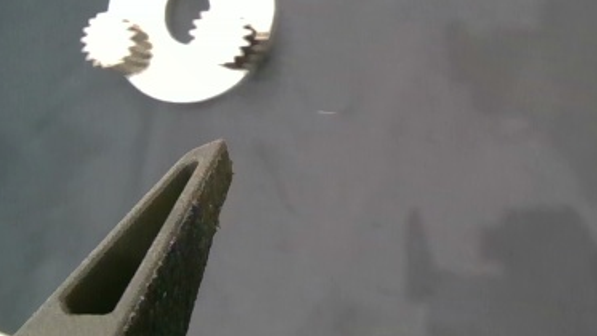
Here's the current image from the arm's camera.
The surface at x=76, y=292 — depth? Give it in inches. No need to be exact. 3
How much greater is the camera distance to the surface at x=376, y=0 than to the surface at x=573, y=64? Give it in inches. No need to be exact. 2
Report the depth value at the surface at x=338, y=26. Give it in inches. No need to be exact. 15
